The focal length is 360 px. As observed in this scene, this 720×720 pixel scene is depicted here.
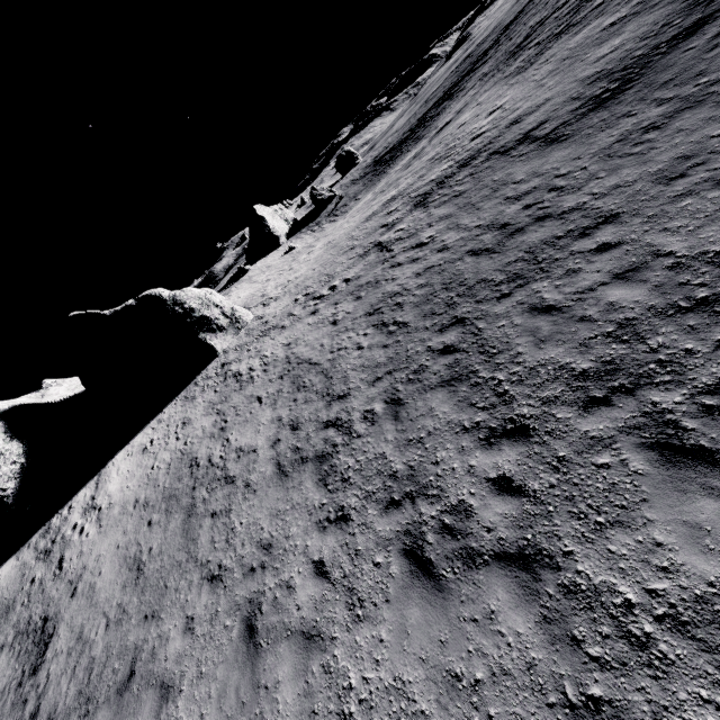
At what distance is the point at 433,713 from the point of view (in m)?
4.61

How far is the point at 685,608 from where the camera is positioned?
3.78 meters

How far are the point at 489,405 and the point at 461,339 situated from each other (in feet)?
8.12

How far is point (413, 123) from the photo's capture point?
56656mm

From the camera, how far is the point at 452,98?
4516 cm

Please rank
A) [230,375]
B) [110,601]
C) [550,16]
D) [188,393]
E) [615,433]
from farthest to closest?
[550,16] → [188,393] → [230,375] → [110,601] → [615,433]

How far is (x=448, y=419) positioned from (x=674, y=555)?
4.15 m

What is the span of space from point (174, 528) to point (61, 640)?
15.6 feet

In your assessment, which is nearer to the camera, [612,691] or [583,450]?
[612,691]

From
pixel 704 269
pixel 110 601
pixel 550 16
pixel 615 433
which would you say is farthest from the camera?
pixel 550 16

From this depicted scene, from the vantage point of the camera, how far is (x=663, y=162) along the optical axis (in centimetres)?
840

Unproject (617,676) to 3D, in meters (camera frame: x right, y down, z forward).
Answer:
(2.70, 3.33, 3.78)

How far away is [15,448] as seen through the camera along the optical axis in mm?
19125

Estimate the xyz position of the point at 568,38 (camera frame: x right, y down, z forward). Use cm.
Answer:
(1164, -1791, 2008)

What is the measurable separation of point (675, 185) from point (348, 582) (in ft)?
34.7

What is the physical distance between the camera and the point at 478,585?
523 cm

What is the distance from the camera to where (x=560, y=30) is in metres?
22.4

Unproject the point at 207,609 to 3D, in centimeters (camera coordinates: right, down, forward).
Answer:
(-366, 599, 865)

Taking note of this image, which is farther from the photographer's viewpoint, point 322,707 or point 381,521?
point 381,521

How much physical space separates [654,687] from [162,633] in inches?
403

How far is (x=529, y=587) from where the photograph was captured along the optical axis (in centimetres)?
480

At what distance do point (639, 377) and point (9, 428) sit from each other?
27.3m

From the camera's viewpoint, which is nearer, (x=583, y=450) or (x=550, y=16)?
(x=583, y=450)
